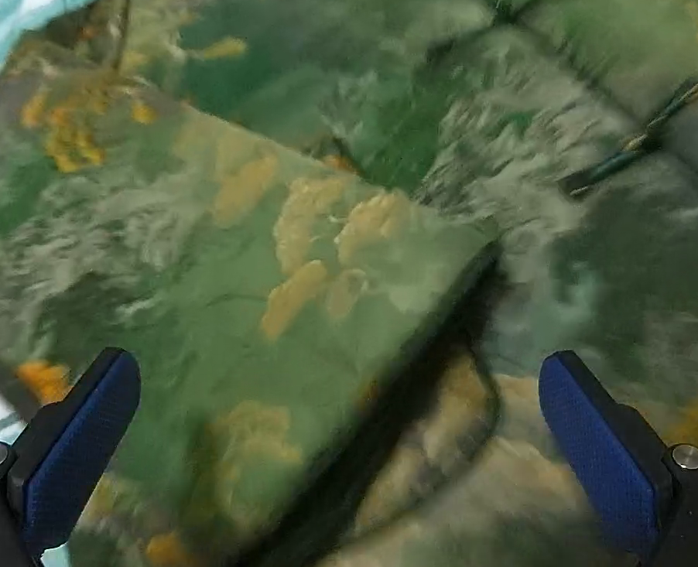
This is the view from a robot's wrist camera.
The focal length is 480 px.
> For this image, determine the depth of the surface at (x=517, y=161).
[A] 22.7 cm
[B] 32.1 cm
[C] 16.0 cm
[C] 16.0 cm
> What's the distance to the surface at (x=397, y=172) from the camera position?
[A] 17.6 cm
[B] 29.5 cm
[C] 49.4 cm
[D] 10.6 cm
[A] 17.6 cm
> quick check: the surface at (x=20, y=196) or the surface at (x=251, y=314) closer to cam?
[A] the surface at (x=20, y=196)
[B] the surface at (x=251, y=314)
[B] the surface at (x=251, y=314)
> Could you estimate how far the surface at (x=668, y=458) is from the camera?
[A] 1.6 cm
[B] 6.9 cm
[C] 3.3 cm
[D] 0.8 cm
[B] 6.9 cm
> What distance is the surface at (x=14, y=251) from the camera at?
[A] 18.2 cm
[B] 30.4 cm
[A] 18.2 cm
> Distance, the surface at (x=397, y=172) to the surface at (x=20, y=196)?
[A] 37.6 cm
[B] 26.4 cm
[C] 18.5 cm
[C] 18.5 cm
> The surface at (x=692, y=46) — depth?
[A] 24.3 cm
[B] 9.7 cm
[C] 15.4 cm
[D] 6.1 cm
[C] 15.4 cm
